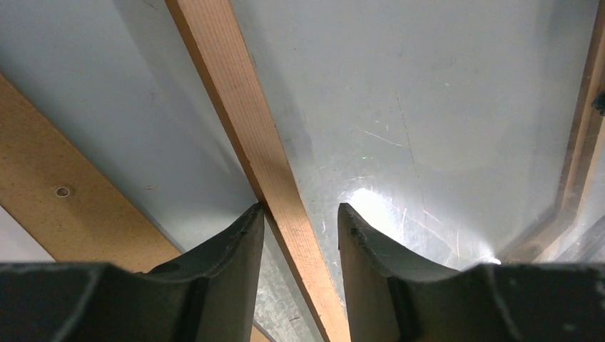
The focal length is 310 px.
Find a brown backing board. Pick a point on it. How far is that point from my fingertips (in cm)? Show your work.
Where the fingertips would meet: pixel (301, 210), depth ≈ 14.9 cm
Brown backing board: pixel (87, 226), depth ≈ 11.4 cm
Forward = object depth − fingertip depth = 11.4 − 14.9 = -3.5 cm
Right of the fingertips ≈ -8.0 cm
Down from the fingertips ≈ 0.2 cm
Total distance = √(forward² + right² + down²) = √((-3.5)² + (-8.0)² + 0.2²) = 8.7 cm
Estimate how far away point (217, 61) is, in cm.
11.1
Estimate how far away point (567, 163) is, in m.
0.328
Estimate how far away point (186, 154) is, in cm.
12.6
